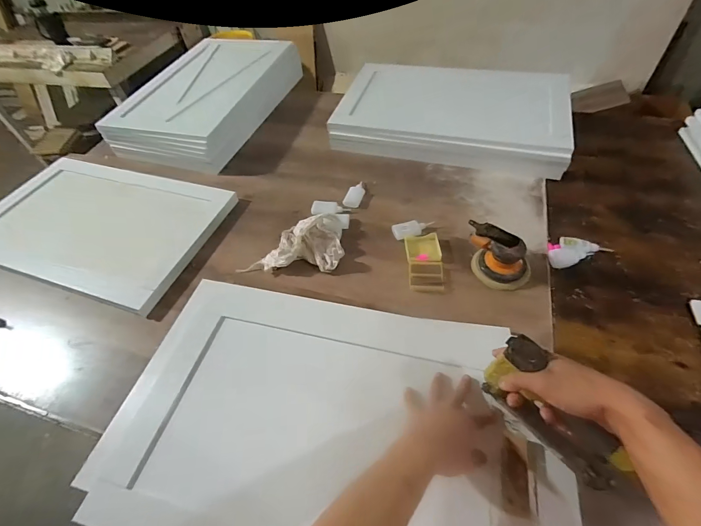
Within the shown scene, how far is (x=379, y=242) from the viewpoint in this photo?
2.775 ft

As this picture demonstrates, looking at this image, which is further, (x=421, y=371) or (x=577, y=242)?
(x=577, y=242)

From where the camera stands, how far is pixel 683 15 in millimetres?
1786

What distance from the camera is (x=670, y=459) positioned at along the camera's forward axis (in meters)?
0.30

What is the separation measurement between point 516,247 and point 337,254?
14.77 inches

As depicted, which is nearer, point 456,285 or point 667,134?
point 456,285

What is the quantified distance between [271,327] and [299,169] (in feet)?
1.91

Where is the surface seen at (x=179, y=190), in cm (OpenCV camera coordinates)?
(-48.3, -20.5, 97.0)

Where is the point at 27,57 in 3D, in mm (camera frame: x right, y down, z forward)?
(-1809, -1152, 1918)

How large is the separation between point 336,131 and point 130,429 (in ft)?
2.89

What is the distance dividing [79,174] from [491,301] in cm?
119.2

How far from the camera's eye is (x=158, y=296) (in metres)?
0.77

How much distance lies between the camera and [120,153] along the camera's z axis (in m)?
1.09

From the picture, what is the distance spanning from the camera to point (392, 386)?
569 millimetres

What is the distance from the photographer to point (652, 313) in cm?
67.6

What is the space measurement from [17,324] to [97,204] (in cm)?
39.0

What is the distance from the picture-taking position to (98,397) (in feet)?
2.10

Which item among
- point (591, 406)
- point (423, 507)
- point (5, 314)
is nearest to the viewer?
point (591, 406)

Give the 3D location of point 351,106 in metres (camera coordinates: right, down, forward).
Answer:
(0.003, -0.465, 1.018)

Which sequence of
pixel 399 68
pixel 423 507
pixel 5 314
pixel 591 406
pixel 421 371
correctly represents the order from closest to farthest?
pixel 591 406 → pixel 423 507 → pixel 421 371 → pixel 5 314 → pixel 399 68

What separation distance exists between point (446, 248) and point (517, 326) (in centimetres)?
23.3

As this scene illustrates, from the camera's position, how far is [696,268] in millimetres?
725
